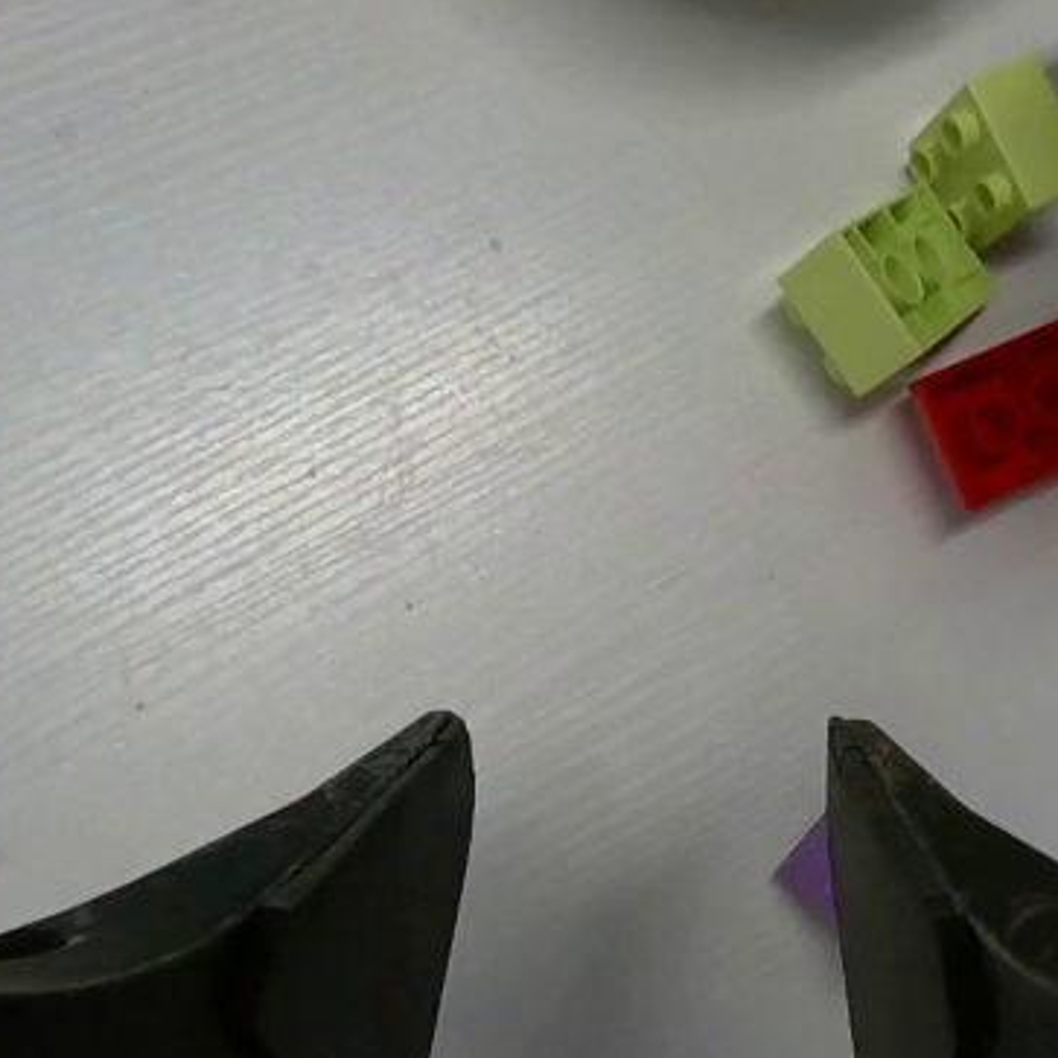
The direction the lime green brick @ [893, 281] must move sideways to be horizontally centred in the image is left.
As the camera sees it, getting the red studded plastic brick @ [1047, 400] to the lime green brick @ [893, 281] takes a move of 3.7 centimetres left, 2.5 centimetres up and 0.8 centimetres back.
